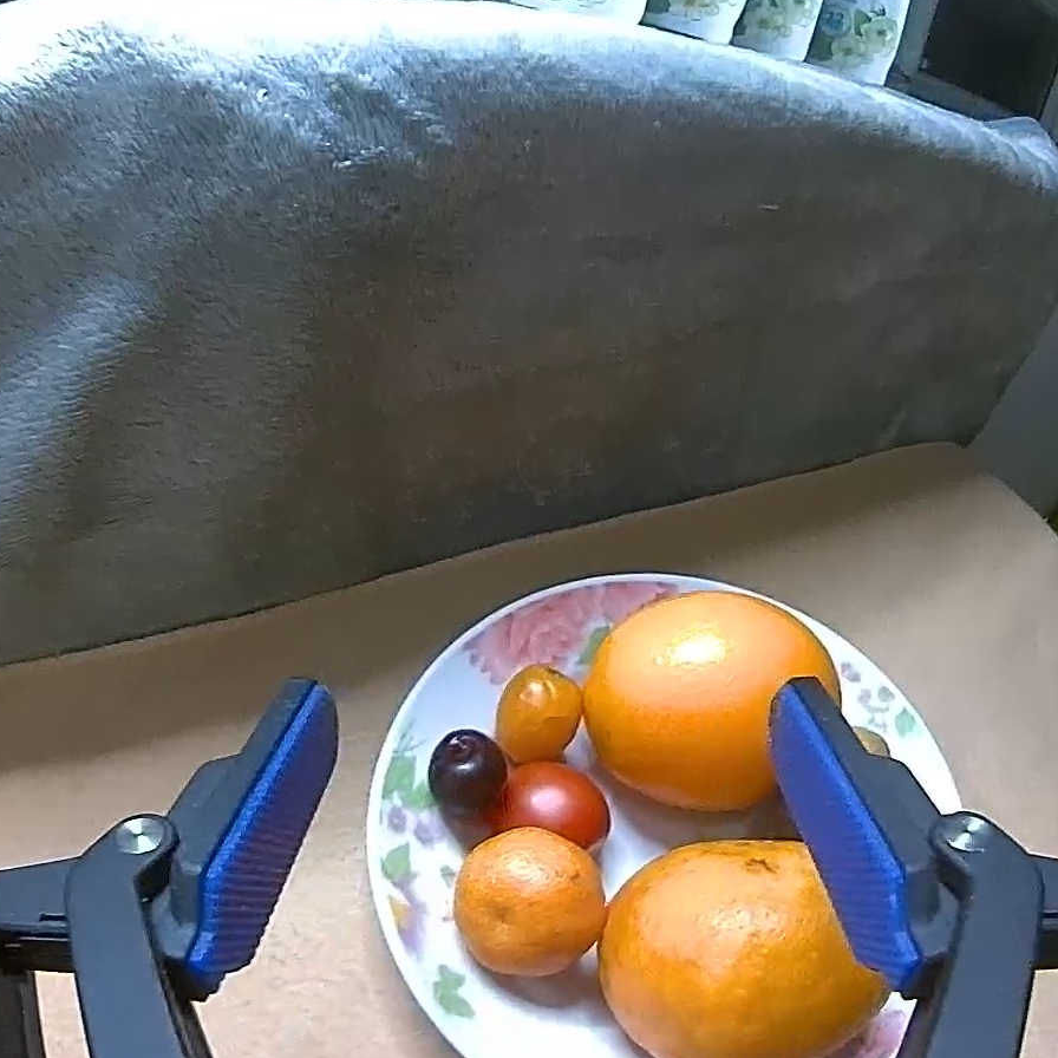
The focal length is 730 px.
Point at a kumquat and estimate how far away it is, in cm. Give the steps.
Position in the image: (536, 711)
Endpoints: (499, 698), (574, 735)
Size in the image = √((574 − 499)² + (735 − 698)²) = 84 px
Actual size ≈ 2.4 cm
Distance from the camera = focal length × actual size / size in the image = 730 × 2.4 / 84 = 20.9 cm
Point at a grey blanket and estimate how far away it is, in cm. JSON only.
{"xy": [333, 280], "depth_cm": 15.8}
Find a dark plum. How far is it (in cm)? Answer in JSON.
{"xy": [469, 770], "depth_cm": 17.4}
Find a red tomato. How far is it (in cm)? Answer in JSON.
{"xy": [557, 805], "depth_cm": 18.0}
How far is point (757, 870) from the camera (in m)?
0.136
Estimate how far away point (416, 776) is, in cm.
18.3
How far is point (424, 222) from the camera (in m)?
0.162
